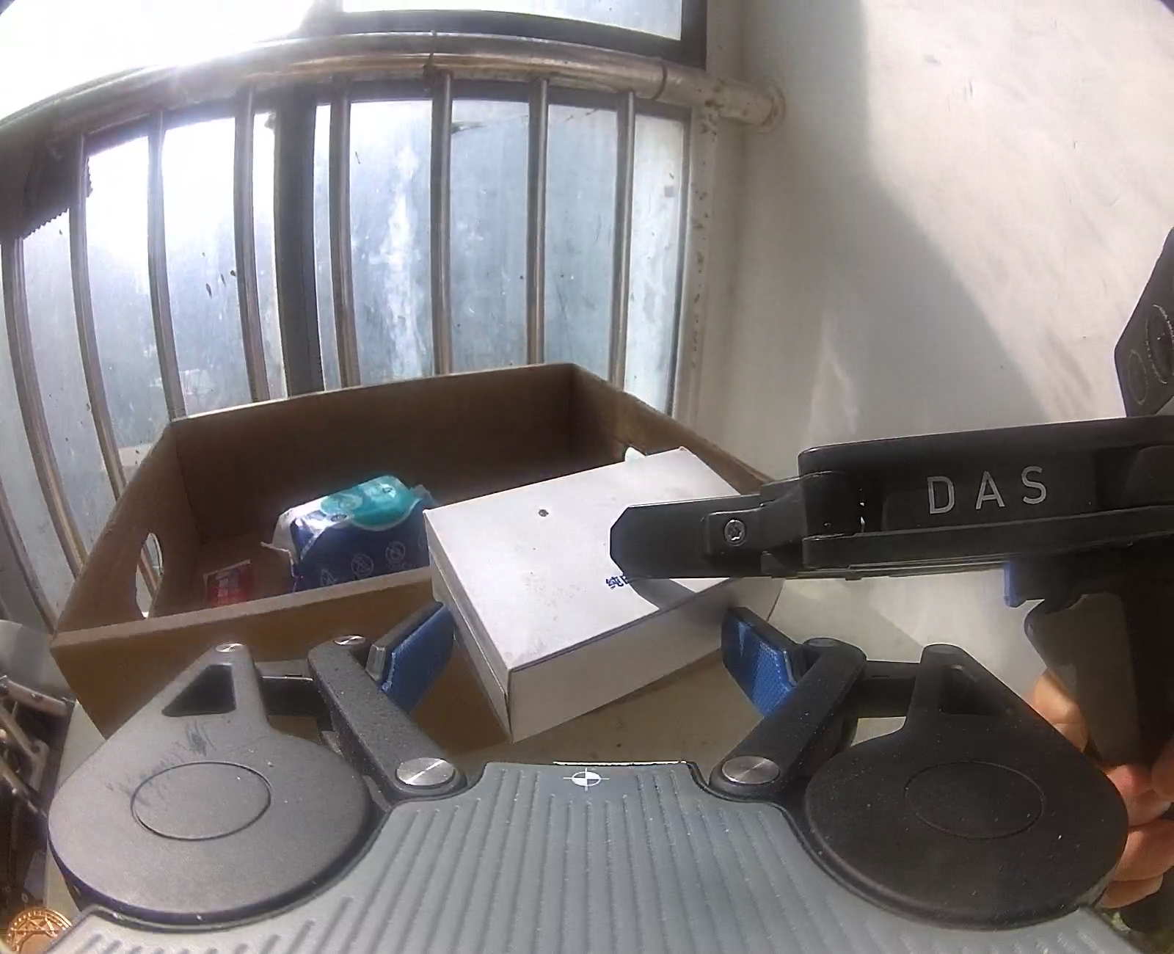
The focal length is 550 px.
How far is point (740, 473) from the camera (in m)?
0.34
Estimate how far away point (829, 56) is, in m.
0.55
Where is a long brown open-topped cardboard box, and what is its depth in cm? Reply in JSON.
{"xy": [213, 488], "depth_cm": 38.7}
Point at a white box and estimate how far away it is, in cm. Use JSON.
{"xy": [560, 637], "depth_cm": 12.8}
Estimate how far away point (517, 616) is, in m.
0.13
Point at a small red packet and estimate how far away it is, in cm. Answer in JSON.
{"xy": [230, 584], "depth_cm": 35.9}
